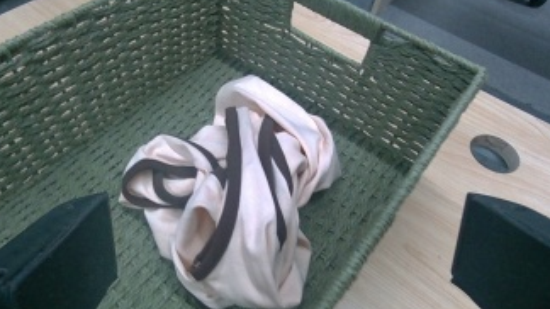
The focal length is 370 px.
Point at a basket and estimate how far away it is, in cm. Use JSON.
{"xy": [19, 131], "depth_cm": 27.6}
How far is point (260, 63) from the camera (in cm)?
39.5
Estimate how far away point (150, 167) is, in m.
0.29
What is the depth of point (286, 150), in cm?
27.4
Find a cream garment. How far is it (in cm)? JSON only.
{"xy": [219, 185], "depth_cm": 24.8}
